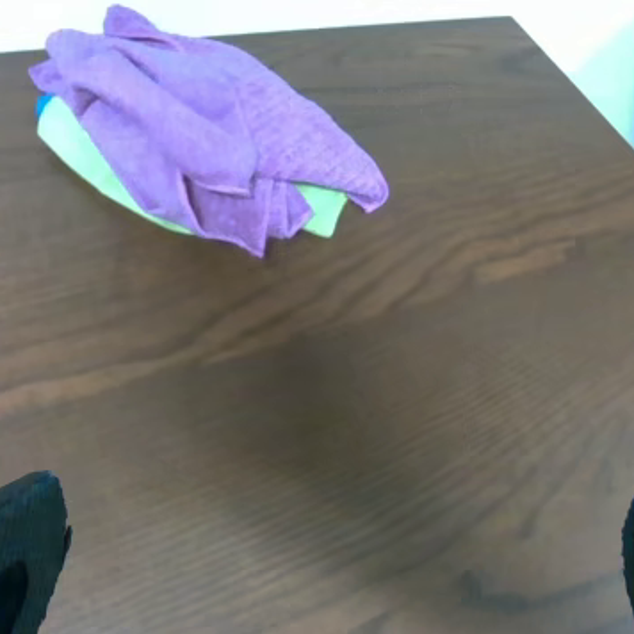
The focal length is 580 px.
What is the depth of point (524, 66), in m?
0.656
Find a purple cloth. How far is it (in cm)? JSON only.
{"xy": [205, 132], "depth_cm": 36.8}
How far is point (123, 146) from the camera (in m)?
0.376
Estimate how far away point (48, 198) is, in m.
0.426
